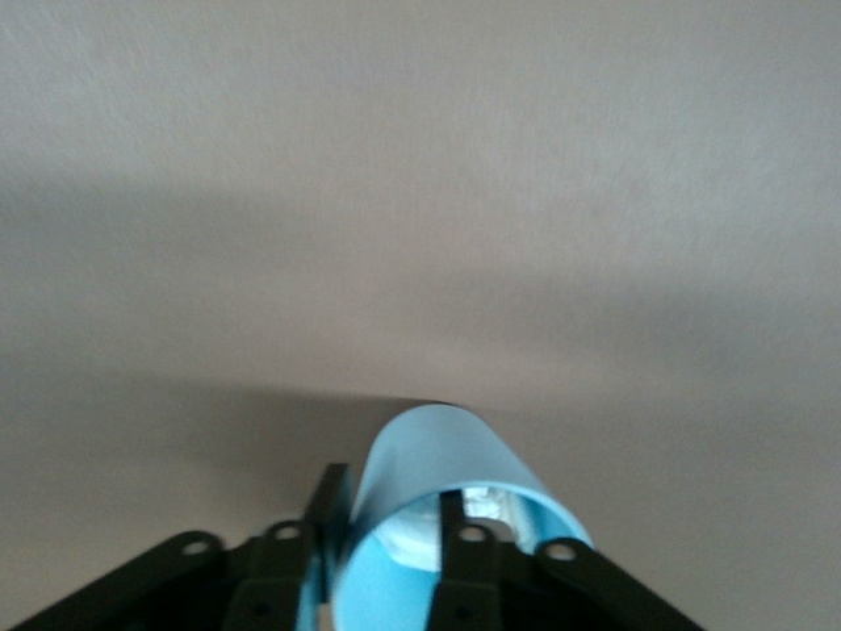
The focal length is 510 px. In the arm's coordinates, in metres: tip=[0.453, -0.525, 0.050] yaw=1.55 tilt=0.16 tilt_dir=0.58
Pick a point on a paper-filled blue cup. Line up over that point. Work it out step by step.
Paper-filled blue cup: at (434, 450)
Going straight down, the gripper lands at: (388, 440)
Offset right in the image ≈ 0.014 m
Offset up in the image ≈ 0.020 m
Image right, in the arm's axes = (cos(yaw), sin(yaw)) = (cos(1.55), sin(1.55)) = (0.021, 1.000)
Image up, in the arm's axes = (-sin(yaw), cos(yaw)) = (-1.000, 0.021)
Move = offset right × image right + offset up × image up = 0.014 × (0.021, 1.000) + 0.020 × (-1.000, 0.021) = (-0.020, 0.014) m
Target = tip + move = (0.453, -0.525) + (-0.020, 0.014) = (0.433, -0.511) m
Length of the move = √((-0.020)² + 0.014²) = 0.024 m
Lined up already (within 0.02 m)? 0.024 ≥ 0.02, so no
